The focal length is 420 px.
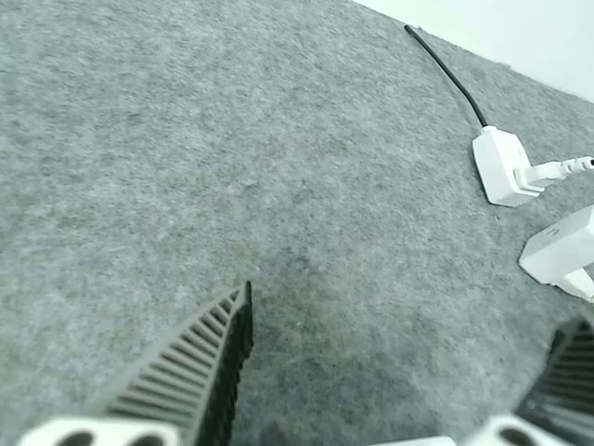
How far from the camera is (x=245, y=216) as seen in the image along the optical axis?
0.681ft

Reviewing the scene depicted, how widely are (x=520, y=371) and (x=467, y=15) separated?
11.76 inches

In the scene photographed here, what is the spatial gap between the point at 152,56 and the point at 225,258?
0.437 feet

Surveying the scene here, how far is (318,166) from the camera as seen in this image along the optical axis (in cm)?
24.5

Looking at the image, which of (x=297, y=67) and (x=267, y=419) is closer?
(x=267, y=419)

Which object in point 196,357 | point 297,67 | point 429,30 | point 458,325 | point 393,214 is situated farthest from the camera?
point 429,30

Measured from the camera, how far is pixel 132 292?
0.170 metres

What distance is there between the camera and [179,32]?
0.858 feet

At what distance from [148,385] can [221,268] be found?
0.105 meters

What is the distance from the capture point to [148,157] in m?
0.206

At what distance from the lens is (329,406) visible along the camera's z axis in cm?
17.4

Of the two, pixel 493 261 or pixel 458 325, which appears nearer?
pixel 458 325

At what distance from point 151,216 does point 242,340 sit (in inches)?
3.98

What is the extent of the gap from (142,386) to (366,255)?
155mm

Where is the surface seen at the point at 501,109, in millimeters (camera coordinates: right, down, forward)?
(174, -97, 355)

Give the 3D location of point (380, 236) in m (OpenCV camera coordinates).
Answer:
(0.048, 0.007, 0.233)

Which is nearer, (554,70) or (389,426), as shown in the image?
(389,426)

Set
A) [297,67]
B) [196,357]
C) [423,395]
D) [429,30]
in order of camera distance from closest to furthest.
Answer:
[196,357] → [423,395] → [297,67] → [429,30]

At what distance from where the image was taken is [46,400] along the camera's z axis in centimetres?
14.2

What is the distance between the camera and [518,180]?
0.870ft

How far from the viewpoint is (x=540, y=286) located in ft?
0.847

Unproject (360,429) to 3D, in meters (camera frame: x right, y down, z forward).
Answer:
(0.027, 0.085, 0.174)

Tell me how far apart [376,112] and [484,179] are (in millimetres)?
86
